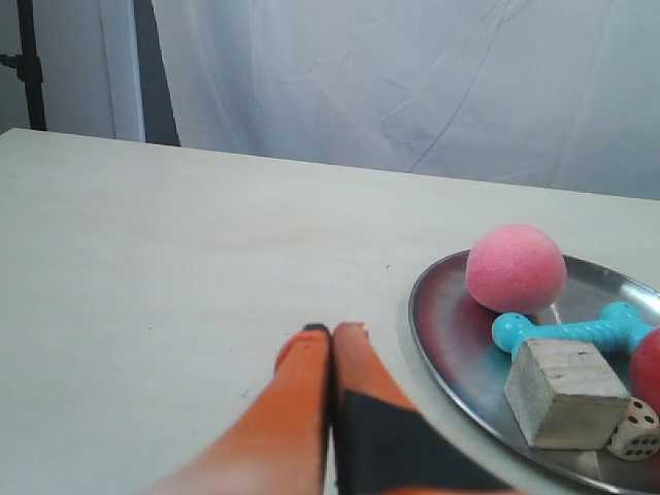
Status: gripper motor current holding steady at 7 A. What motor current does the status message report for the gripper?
The reported gripper motor current is 7 A.

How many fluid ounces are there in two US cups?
16 fluid ounces

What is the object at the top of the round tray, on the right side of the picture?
A pink ball

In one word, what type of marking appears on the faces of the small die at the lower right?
Dots

How far away from the viewer does the spot at pixel (77, 347) sit? Measure in centimetres. Round it.
Approximately 36 centimetres

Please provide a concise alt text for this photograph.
A gripper faces a pale tabletop with a round tray of small objects on the right.

Which is the more distant of the spot at pixel (168, 438) and the spot at pixel (382, 52)?
The spot at pixel (382, 52)

